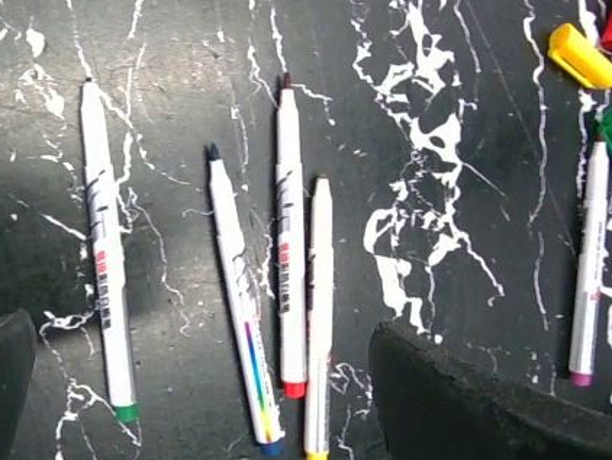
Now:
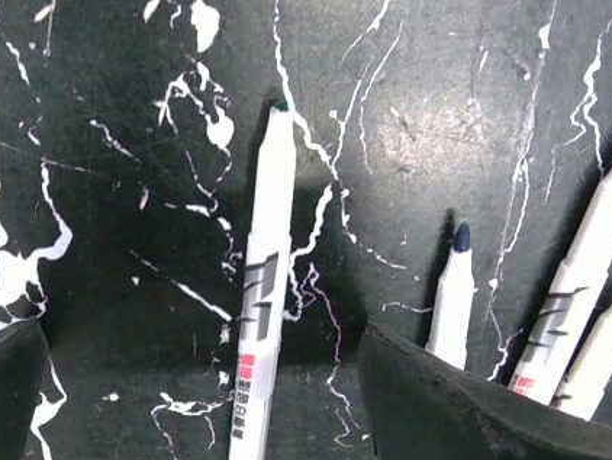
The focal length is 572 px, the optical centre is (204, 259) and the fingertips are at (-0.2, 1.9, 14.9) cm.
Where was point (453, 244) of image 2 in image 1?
[211, 160]
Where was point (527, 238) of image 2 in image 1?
[253, 154]
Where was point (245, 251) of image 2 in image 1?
[85, 184]
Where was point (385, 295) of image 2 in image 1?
[181, 205]
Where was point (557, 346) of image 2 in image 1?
[291, 215]
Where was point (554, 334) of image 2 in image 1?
[287, 207]
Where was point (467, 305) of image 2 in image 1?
[233, 204]
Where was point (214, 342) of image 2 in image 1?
[77, 259]
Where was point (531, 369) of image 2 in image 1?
[284, 236]
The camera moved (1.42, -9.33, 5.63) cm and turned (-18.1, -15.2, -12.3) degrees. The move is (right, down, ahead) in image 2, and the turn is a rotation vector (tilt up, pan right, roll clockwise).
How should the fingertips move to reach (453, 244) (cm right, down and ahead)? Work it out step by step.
In image 1: (211, 160)
Lens distortion: small
Corrected for the turn = (211, 160) rotated by (18.1, 15.2, 12.3) degrees = (424, -31)
Disparity in y = -31 - 244 = -275 px
Pixels from centre = -31 - 259 = -290 px
Depth = (focal length · move down - pixels from centre · move ahead) / disparity = (572 · (-9.33) - (-290) · 5.63) / (-275) = (-5336.76 - (-1632.7)) / (-275) = -3704.06 / (-275) = 13.5 cm
Right of the camera = (x - centre x) · depth / focal length = (453 - 204) · 13.5 / 572 = 5.9 cm
Down from the camera = (y - centre y) · depth / focal length = (244 - 259) · 13.5 / 572 = -0.4 cm
Offset = (right, down, depth) - fingertips = (5.9, -0.4, 13.5) - (-0.2, 1.9, 14.9) = (6.1, -2.3, -1.4) cm
Would the fingertips close on that exact spot? no
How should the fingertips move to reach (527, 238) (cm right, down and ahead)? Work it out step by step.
In image 1: (253, 154)
Lens distortion: small
Corrected for the turn = (253, 154) rotated by (18.1, 15.2, 12.3) degrees = (478, -32)
Disparity in y = -32 - 238 = -270 px
Pixels from centre = -32 - 259 = -291 px
Depth = (focal length · move down - pixels from centre · move ahead) / disparity = (572 · (-9.33) - (-291) · 5.63) / (-270) = (-5336.76 - (-1638.33)) / (-270) = -3698.43 / (-270) = 13.7 cm
Right of the camera = (x - centre x) · depth / focal length = (527 - 204) · 13.7 / 572 = 7.7 cm
Down from the camera = (y - centre y) · depth / focal length = (238 - 259) · 13.7 / 572 = -0.5 cm
Offset = (right, down, depth) - fingertips = (7.7, -0.5, 13.7) - (-0.2, 1.9, 14.9) = (7.9, -2.4, -1.2) cm
Would the fingertips close on that exact spot? no
